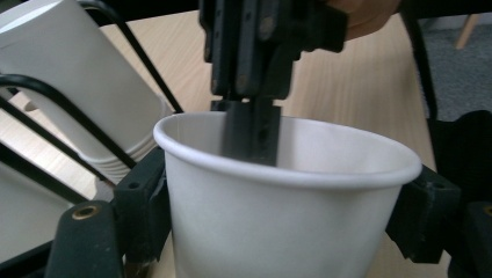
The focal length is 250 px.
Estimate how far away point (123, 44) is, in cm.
46.1
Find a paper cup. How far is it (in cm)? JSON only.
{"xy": [279, 226], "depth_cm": 5.3}
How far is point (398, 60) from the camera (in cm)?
25.1
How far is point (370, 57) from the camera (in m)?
0.264
